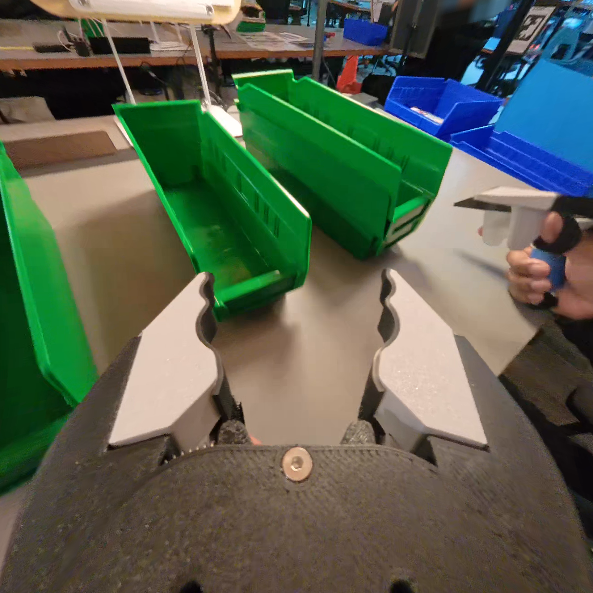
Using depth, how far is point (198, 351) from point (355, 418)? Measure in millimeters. Approximately 184 mm.
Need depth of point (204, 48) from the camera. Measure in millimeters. Approximately 1383 mm.
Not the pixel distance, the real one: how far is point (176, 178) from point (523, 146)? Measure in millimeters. Approximately 873 mm.
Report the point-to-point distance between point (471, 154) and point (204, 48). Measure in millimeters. Approximately 1598 mm.
